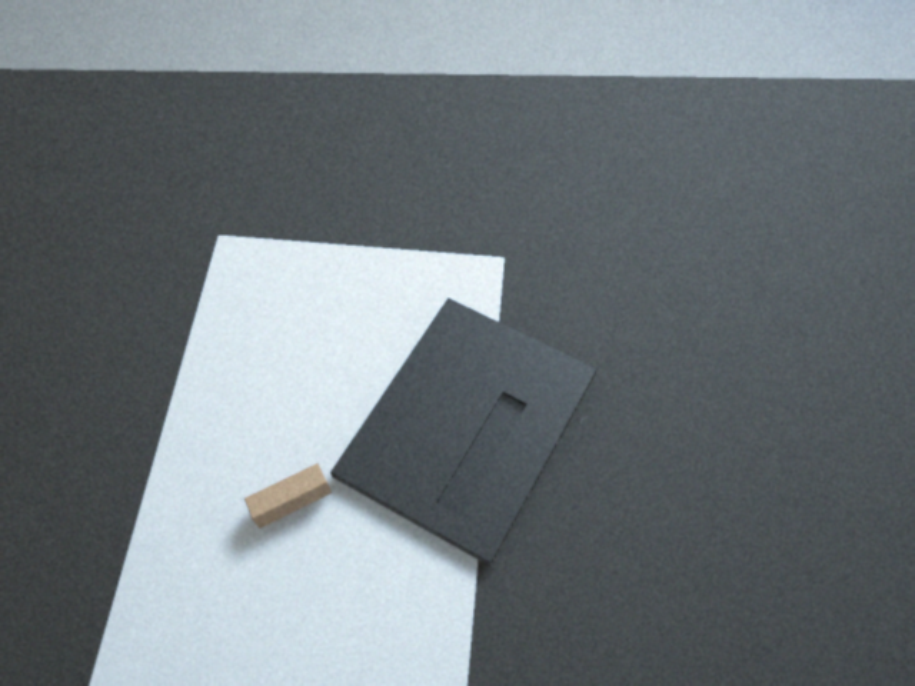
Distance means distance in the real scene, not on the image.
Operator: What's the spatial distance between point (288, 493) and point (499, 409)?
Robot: approx. 19.3 cm
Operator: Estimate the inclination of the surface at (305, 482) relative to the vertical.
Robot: approx. 89 degrees
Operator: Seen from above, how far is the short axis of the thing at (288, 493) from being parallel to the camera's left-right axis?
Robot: approx. 63 degrees
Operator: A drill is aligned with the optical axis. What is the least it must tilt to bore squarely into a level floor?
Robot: approx. 29 degrees
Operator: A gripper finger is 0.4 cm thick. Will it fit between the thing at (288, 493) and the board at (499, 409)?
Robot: yep
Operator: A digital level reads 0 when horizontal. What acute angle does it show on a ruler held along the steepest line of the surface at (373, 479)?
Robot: approx. 0 degrees
